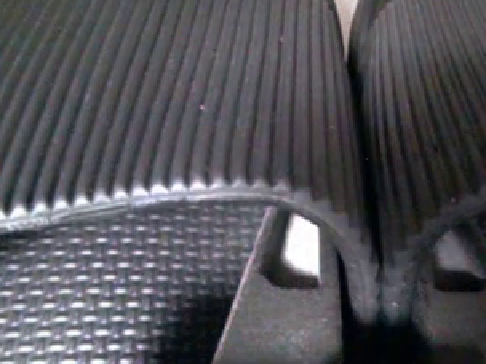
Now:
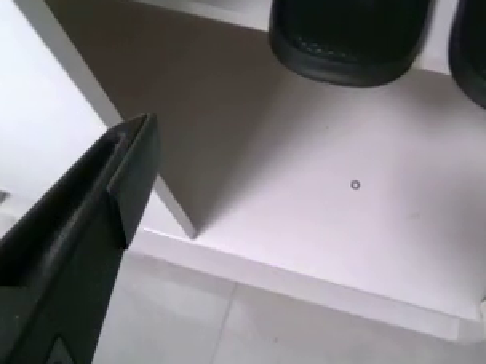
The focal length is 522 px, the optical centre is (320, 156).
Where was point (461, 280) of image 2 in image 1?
out of view
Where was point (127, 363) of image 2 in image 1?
out of view
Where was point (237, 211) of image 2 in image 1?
out of view
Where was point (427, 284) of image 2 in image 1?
out of view
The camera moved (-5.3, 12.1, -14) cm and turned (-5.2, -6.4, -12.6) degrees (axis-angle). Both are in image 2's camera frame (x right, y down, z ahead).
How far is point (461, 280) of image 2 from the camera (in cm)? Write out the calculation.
In image 1: out of view, so can't triangulate
Depth ≈ 43.9 cm
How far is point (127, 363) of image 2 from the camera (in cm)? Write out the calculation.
In image 1: out of view, so can't triangulate
Depth ≈ 54.5 cm
